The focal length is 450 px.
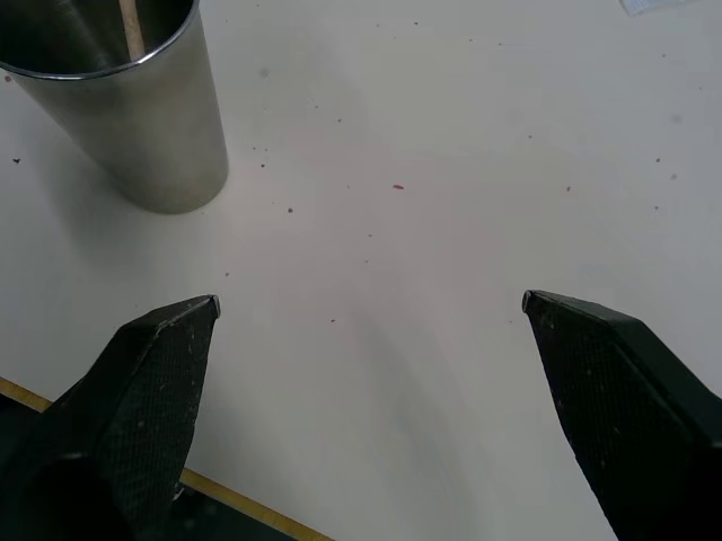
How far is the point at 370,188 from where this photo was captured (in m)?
0.220

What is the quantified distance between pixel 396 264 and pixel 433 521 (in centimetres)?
10.5

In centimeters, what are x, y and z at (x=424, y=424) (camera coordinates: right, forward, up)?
(2.8, 17.6, -6.1)

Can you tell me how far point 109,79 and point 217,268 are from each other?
93 mm

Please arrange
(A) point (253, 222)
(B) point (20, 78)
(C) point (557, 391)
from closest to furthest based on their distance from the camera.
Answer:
(C) point (557, 391), (B) point (20, 78), (A) point (253, 222)

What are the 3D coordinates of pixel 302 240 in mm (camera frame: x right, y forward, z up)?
(-24, 208, 13)

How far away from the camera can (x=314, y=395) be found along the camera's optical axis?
0.180 metres

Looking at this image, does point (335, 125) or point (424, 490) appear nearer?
point (424, 490)

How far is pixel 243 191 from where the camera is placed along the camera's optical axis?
8.53 inches

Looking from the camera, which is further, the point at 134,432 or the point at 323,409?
the point at 323,409

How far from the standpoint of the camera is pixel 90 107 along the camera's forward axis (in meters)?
0.134

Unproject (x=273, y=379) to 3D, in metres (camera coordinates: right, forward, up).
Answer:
(-0.033, 0.181, -0.045)

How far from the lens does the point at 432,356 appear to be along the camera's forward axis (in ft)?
0.615

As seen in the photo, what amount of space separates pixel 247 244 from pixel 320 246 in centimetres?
3.4

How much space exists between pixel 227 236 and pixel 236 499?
112 mm

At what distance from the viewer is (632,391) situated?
2.59 inches

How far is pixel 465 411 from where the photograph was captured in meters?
0.176

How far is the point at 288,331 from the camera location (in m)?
0.190

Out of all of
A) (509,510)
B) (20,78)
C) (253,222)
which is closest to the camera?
(20,78)

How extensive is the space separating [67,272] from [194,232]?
0.186ft

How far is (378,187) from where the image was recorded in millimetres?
220

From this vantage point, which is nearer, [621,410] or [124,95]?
[621,410]

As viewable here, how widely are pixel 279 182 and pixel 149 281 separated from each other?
76 mm
